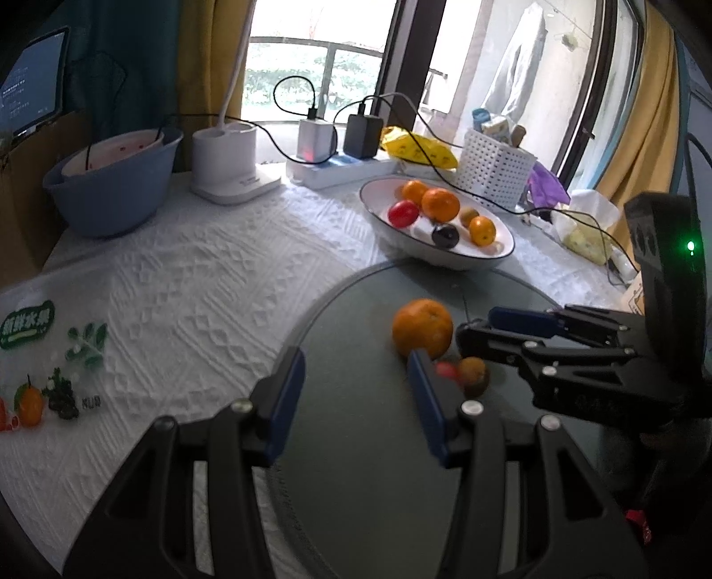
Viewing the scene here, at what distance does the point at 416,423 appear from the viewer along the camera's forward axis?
13.5 centimetres

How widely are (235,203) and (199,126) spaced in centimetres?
14.0

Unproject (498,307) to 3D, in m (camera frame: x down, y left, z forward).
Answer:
(0.015, -0.109, 0.185)

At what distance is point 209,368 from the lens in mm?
136

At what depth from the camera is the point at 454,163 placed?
1.392 ft

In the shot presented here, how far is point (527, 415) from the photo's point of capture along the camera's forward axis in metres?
0.143

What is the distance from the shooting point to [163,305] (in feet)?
0.516

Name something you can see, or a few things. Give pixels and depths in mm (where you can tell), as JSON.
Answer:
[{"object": "mat", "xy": [356, 468], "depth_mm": 113}, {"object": "white perforated basket", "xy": [494, 172], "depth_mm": 340}, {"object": "printed fruit bag", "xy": [40, 356]}, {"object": "blue basin", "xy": [111, 178]}, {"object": "small brownish fruit", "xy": [474, 377], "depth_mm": 140}, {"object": "tomato", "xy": [445, 370]}]

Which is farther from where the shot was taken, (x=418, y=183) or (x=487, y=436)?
(x=418, y=183)

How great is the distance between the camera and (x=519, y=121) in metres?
1.074

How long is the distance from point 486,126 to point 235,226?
1.181 feet

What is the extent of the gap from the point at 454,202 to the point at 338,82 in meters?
1.867

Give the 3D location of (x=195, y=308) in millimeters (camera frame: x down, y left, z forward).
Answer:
(14, 107, 163)

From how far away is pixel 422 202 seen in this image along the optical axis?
0.949ft

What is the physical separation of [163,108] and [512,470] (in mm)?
490

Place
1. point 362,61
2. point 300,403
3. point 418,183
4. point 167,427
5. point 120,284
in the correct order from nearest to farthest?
point 167,427
point 300,403
point 120,284
point 418,183
point 362,61

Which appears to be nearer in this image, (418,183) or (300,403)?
(300,403)

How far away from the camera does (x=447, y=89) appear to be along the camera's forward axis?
1679 millimetres
